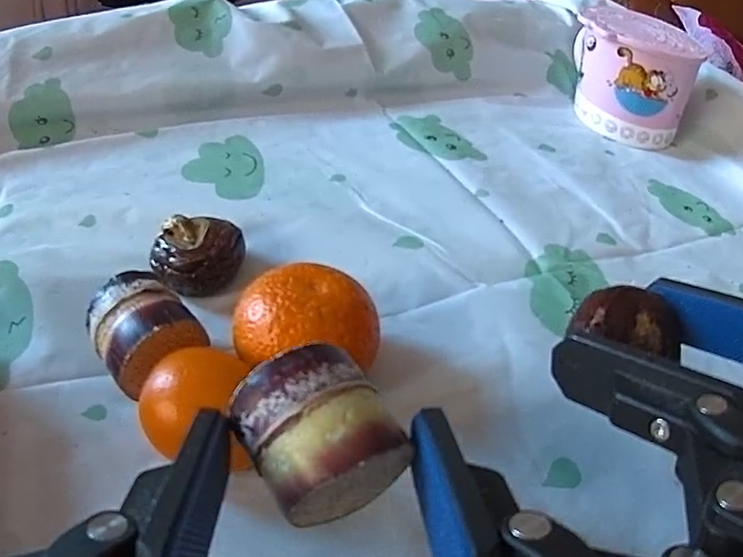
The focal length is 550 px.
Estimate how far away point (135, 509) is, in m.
0.084
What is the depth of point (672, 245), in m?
0.251
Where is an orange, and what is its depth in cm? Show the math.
Pixel: (297, 305)
Edges: (234, 310), (378, 319)
Size in the image = sqrt((378 - 234)^2 + (319 - 310)^2) = 144 px
Actual size: about 4.4 cm
Distance = focal length * actual size / size in the image = 550 * 4.4 / 144 = 16.8 cm
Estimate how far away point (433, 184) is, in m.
0.274
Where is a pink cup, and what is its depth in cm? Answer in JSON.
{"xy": [639, 63], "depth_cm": 30.1}
